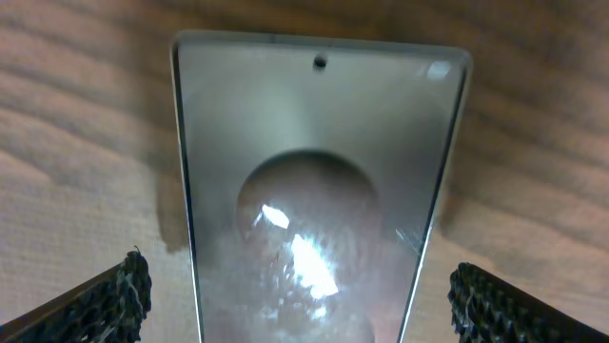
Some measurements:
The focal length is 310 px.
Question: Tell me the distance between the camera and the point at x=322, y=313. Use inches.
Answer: 4.9 inches

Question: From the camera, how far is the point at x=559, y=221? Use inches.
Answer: 4.2 inches

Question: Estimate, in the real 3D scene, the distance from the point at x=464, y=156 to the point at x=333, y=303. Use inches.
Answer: 2.9 inches

